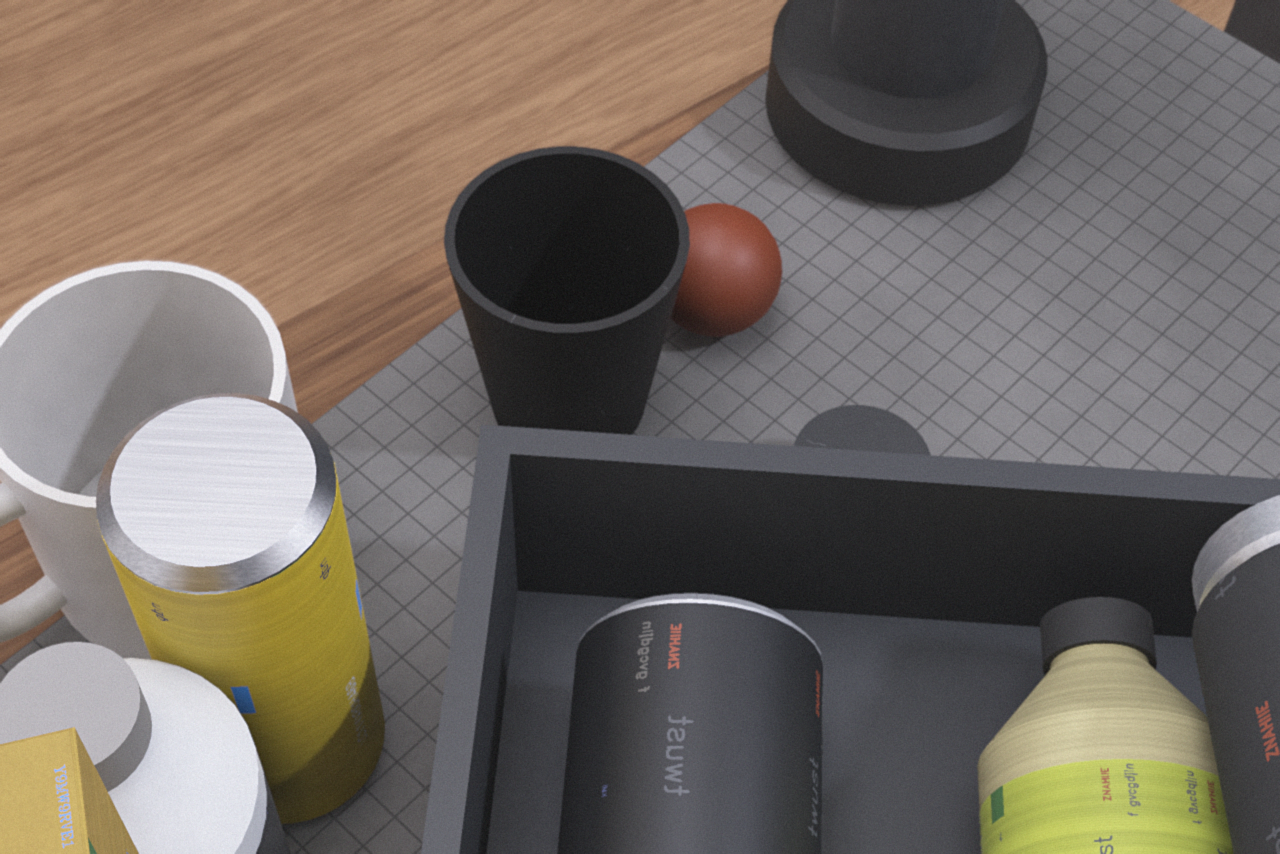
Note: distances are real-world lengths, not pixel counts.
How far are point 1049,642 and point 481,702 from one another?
0.155 m

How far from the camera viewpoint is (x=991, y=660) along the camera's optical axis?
535 millimetres

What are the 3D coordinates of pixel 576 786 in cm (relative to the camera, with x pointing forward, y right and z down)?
(45.7, -1.6, 8.9)

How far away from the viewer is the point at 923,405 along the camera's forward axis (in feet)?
1.937

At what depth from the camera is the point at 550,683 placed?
0.527 m

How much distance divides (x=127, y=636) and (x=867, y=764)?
0.691 ft

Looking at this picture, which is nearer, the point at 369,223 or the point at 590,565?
the point at 590,565

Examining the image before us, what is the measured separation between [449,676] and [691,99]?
1.490 meters

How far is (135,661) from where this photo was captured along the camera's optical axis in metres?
0.423

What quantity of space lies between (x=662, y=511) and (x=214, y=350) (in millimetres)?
140

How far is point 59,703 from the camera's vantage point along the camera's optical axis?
37.5 centimetres

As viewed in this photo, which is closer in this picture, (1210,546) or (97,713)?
(97,713)

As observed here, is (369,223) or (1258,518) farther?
(369,223)

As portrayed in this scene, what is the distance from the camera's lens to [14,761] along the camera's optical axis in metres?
0.290

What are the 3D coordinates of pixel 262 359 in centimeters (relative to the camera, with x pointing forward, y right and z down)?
(51.7, -10.6, -1.9)

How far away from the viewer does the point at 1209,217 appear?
64.0 centimetres

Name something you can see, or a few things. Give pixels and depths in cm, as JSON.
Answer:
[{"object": "bottle", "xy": [1102, 749], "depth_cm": 44.8}, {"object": "can", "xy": [251, 584], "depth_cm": 39.8}]

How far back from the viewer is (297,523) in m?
0.402
